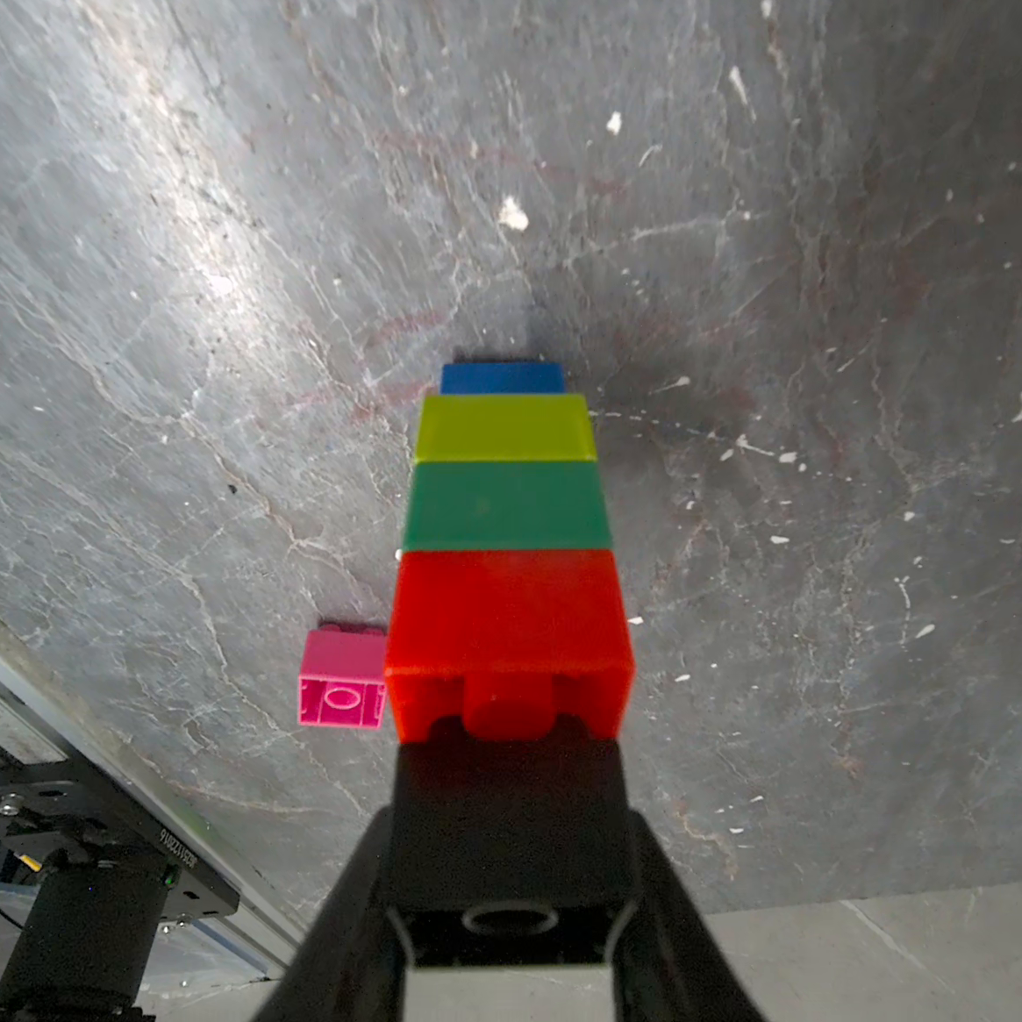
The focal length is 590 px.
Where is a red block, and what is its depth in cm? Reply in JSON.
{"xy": [506, 639], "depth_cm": 7.8}
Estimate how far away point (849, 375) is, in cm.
16.7
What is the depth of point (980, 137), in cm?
13.0
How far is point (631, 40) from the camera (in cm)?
11.5
